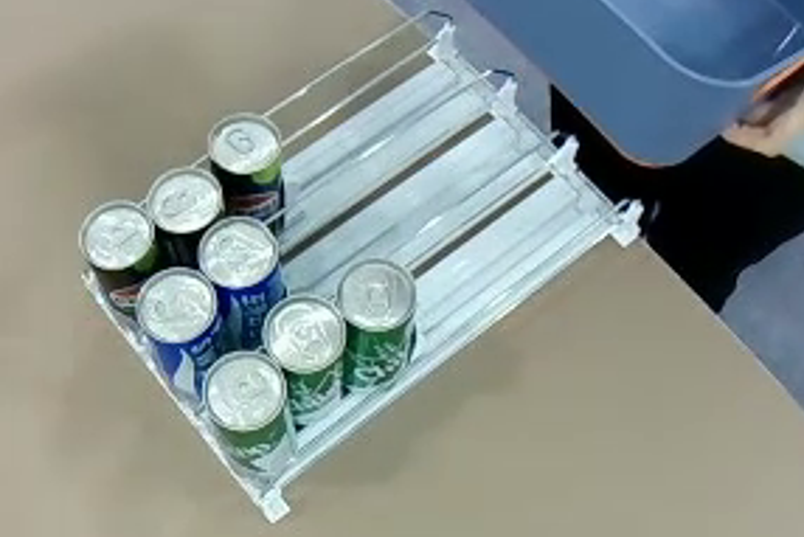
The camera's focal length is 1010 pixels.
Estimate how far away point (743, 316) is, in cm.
176.3
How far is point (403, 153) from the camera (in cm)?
82.4
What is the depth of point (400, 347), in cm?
67.4
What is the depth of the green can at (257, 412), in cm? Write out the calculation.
Real span ≈ 4.8 cm
Endpoints: (210, 421), (288, 407)
Span in pixels = √((288 - 210)² + (421 - 407)²) = 79 px
Distance from the camera = focal length × real span / span in pixels = 1010 × 4.8 / 79 = 61.4 cm
